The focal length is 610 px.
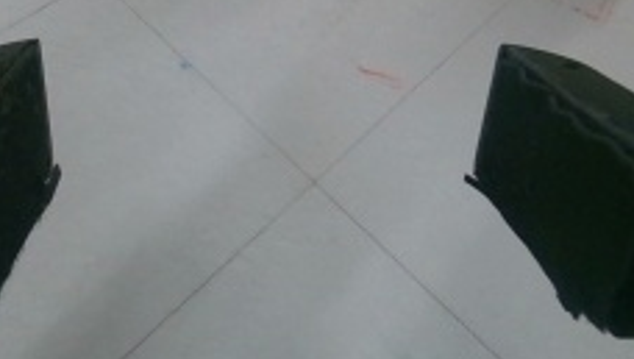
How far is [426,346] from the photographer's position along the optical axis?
0.493ft

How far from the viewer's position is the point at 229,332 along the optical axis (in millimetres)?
140

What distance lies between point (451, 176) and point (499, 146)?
0.234ft

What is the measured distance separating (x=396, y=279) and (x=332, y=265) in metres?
0.016

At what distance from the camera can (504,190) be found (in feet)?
0.333

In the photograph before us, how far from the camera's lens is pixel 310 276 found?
0.150 m

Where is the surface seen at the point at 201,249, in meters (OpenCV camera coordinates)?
(-0.028, 0.017, 0.147)

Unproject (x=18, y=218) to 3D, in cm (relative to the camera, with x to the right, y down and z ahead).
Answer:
(-4.8, 0.6, 9.1)

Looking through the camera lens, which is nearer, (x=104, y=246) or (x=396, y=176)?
(x=104, y=246)

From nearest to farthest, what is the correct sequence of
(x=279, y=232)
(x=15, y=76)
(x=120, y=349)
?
(x=15, y=76) < (x=120, y=349) < (x=279, y=232)

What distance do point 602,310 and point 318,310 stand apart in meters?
0.074

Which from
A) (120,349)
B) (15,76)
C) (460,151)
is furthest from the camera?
(460,151)

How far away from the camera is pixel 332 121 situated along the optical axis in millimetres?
171

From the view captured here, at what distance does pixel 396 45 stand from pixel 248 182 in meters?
0.066

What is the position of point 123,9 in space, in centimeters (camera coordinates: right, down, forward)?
(-5.7, -5.0, 17.1)

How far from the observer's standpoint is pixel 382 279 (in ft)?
0.507

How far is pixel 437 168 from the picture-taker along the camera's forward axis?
17.3cm

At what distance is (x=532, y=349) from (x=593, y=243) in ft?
0.265

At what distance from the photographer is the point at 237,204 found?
0.505ft

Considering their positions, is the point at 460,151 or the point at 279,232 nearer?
the point at 279,232

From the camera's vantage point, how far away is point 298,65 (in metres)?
0.177

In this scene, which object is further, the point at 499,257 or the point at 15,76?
the point at 499,257

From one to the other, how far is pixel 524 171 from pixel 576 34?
12.9cm
